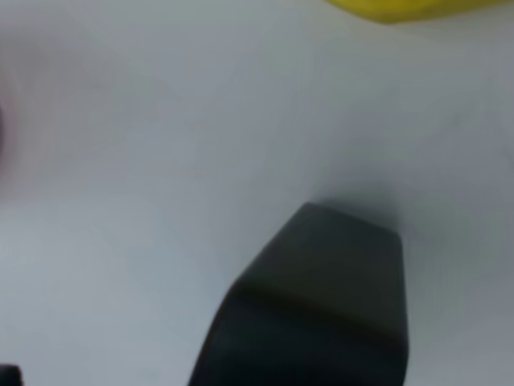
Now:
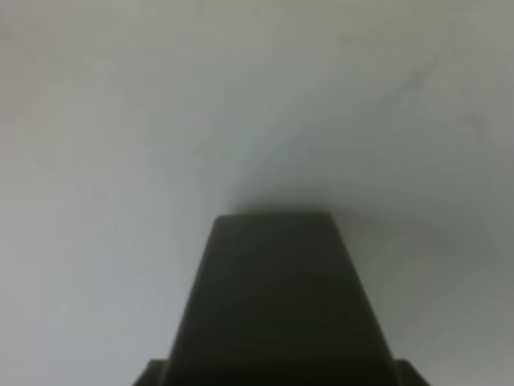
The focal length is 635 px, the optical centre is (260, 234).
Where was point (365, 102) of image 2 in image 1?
[410, 145]
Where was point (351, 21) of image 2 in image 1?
[397, 77]
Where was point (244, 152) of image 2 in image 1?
[303, 189]
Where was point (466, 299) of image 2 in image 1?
[504, 321]
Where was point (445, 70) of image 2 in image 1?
[481, 117]
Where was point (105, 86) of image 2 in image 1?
[185, 133]
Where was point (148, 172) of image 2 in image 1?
[219, 206]
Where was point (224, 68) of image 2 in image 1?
[287, 117]
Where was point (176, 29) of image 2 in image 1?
[246, 85]
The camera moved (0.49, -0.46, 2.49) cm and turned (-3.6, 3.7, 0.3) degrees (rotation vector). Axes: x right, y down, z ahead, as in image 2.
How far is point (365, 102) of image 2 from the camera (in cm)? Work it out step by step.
In image 1: (410, 145)
Lens distortion: small
With the camera's turn undone = (410, 145) rotated by (3.6, -3.7, -0.3) degrees = (368, 105)
Shift in x = 368 − 365 = 3 px, too small to triangulate
Estimated depth ≈ 16.7 cm
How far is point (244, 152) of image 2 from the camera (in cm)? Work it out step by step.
In image 1: (303, 189)
Lens distortion: small
With the camera's turn undone = (303, 189) rotated by (3.6, -3.7, -0.3) degrees = (262, 149)
Shift in x = 262 − 244 = 18 px
Pixels from centre = 262 − 260 = 2 px
Depth = (focal length × move right − pixels from centre × move ahead) / shift = (635 × 0.49 − 2 × 2.49) / 18 = (311.15 − 4.98) / 18 = 306.17 / 18 = 17.0 cm
